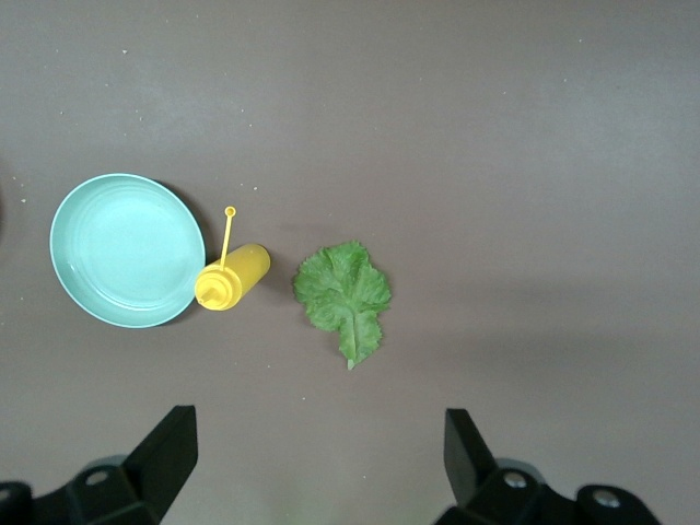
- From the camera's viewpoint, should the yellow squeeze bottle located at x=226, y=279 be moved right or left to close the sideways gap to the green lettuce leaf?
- Right.
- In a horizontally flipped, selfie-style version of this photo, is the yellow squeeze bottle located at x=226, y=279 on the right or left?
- Right.
